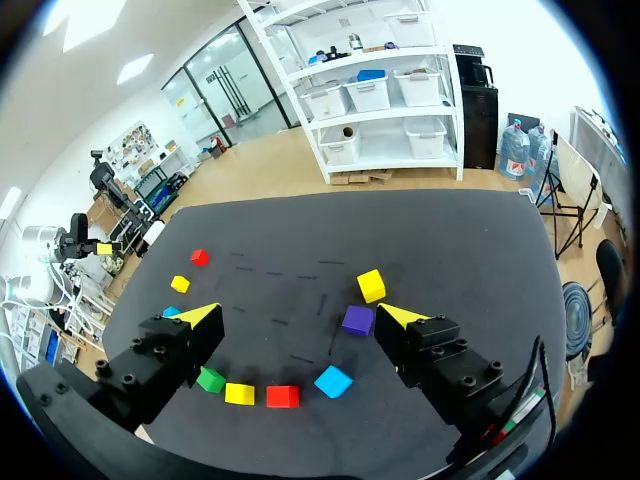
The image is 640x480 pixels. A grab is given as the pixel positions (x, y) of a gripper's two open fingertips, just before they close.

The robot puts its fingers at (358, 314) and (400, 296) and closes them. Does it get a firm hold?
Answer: No

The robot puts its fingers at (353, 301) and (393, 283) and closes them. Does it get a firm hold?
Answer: Yes

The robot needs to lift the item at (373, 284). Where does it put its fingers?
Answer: [[355, 296], [389, 283]]

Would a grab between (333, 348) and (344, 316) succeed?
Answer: No

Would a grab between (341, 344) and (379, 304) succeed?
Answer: Yes

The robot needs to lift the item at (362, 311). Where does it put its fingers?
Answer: [[341, 318], [381, 328]]

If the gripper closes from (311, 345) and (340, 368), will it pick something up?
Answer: No

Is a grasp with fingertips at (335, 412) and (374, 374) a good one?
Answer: No

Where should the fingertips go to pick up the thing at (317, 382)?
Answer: [[321, 370], [352, 394]]

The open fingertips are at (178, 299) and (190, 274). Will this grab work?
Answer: Yes

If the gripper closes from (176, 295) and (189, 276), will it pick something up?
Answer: Yes

